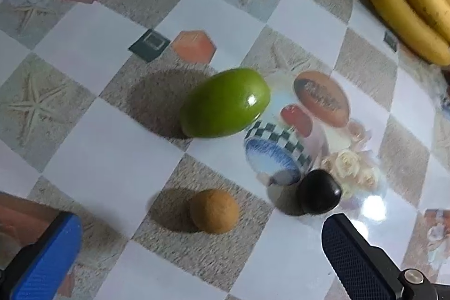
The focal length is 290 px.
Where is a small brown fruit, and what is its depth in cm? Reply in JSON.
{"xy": [214, 211], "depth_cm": 14.8}
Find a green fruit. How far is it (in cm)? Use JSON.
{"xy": [225, 102], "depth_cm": 15.8}
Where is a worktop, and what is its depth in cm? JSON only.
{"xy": [110, 33], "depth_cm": 19.6}
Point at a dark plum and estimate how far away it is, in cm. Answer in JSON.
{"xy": [319, 192], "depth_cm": 16.6}
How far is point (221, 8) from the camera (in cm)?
21.9
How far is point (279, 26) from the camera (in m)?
0.224
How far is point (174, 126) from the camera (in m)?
0.183
